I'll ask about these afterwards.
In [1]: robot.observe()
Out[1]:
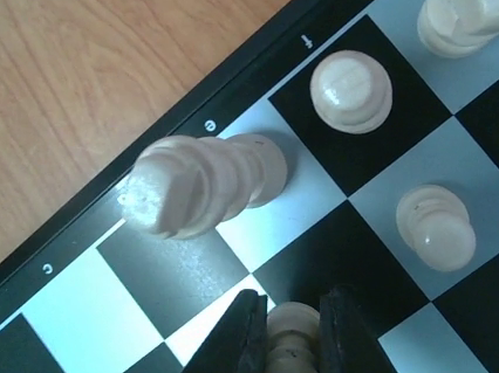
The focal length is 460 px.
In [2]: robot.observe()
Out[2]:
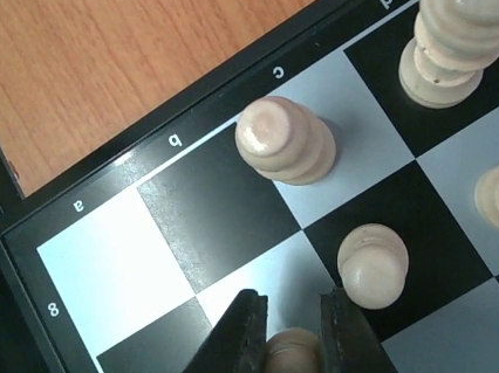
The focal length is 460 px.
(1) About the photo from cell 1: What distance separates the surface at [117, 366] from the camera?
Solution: 13 cm
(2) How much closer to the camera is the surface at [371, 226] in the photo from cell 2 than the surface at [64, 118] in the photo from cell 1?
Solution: 4 cm
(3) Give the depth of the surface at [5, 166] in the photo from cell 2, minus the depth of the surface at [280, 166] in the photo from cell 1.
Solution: 7 cm
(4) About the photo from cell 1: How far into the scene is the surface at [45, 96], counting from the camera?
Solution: 15 cm
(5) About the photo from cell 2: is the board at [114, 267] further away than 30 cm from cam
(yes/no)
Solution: No
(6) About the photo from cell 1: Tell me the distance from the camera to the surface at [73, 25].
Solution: 15 cm
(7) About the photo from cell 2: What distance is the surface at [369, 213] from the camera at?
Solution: 11 cm
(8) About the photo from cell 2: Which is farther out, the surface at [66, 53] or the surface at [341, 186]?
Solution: The surface at [66, 53]
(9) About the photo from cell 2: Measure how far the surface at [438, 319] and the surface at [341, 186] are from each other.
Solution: 4 cm
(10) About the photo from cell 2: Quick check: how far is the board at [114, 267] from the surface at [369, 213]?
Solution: 7 cm
